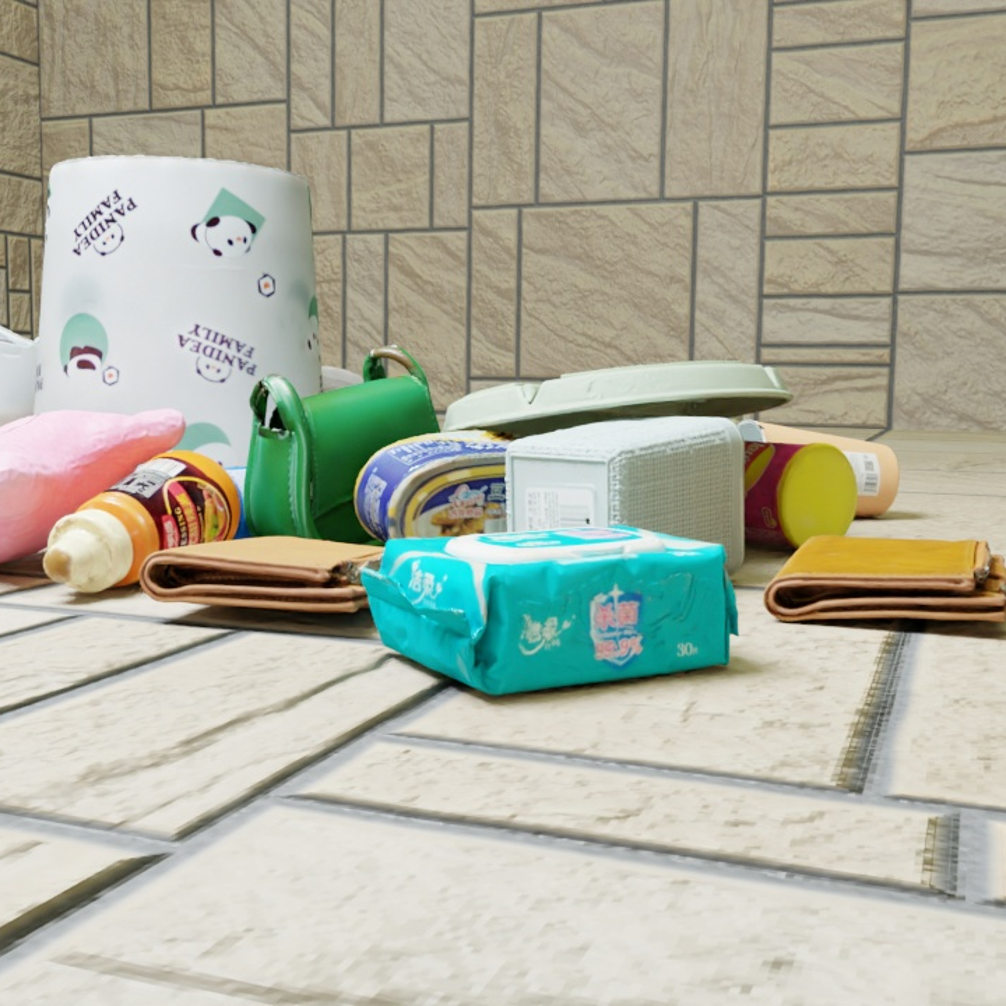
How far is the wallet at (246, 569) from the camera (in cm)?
62.2
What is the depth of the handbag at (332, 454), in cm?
78.0
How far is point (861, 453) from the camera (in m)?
0.983
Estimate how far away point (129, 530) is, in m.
0.653
